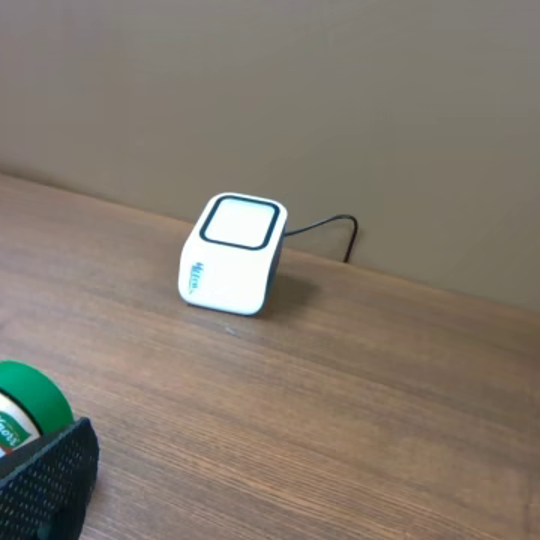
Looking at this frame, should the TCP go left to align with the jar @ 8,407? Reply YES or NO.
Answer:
YES
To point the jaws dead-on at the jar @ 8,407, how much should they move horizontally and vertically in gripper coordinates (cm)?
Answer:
Left: 17.4 cm, down: 10.4 cm
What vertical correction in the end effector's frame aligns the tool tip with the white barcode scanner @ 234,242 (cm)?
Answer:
Down: 11.0 cm
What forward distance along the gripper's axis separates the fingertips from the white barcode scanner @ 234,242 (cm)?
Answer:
39.0 cm
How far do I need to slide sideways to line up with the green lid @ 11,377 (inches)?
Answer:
Left: 7.2 in
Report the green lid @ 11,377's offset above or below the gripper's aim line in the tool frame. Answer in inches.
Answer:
Down: 3.9 in
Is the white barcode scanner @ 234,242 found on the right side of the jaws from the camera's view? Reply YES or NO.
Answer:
NO
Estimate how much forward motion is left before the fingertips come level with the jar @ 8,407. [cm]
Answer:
13.1 cm
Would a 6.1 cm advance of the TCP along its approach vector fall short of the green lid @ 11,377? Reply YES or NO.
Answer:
YES
